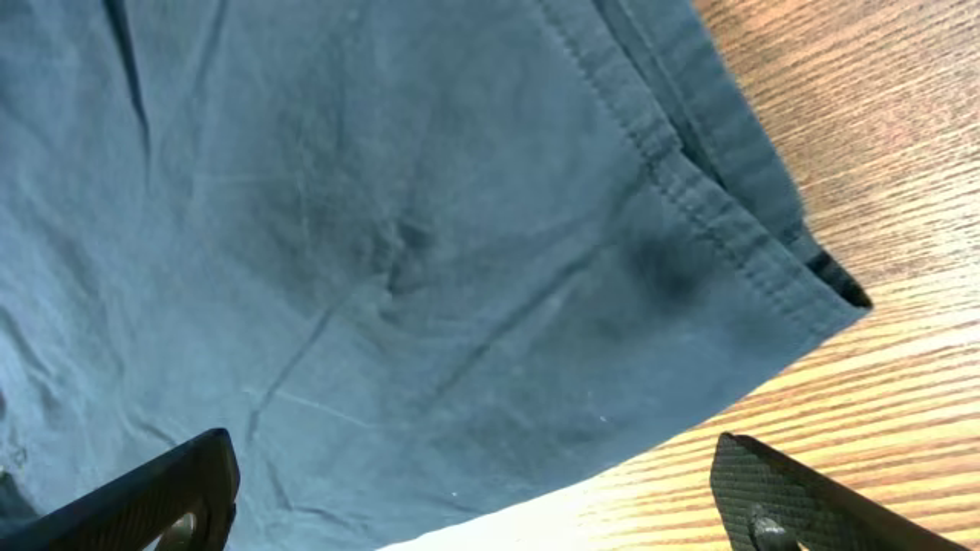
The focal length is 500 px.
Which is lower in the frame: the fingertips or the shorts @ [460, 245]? The fingertips are lower in the frame.
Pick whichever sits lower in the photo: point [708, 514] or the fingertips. Point [708, 514] is lower in the photo.
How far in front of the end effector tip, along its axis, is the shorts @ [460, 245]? Roughly 8.2 centimeters ahead of the tips.
